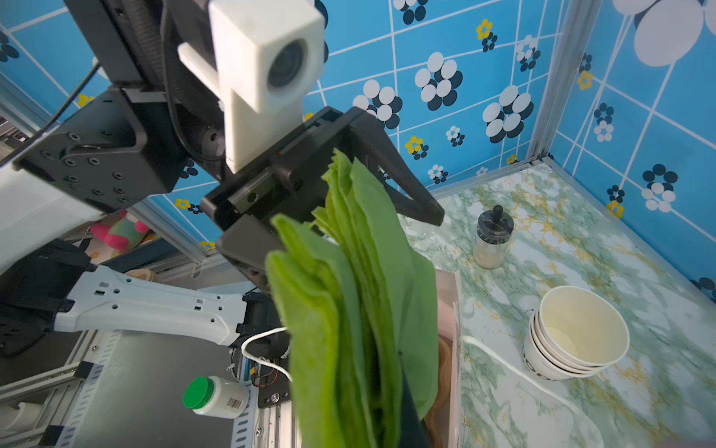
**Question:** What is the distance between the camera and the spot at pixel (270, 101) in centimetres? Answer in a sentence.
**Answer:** Judging by eye, the spot at pixel (270, 101) is 9.9 cm from the camera.

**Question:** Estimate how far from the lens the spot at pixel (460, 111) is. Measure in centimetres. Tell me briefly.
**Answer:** The spot at pixel (460, 111) sits 60.9 cm from the camera.

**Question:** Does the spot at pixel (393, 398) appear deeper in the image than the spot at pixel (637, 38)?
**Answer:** No

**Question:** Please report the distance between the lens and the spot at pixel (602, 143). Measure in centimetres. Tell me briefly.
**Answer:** The spot at pixel (602, 143) sits 56.0 cm from the camera.

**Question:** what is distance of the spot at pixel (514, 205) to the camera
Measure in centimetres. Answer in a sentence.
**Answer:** The z-distance from the camera to the spot at pixel (514, 205) is 62.0 cm.

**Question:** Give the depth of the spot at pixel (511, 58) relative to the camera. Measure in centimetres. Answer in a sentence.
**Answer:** The spot at pixel (511, 58) is at a depth of 54.9 cm.

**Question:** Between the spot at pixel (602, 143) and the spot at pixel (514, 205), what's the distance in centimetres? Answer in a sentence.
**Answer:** Going straight from the spot at pixel (602, 143) to the spot at pixel (514, 205) covers 21.7 cm.

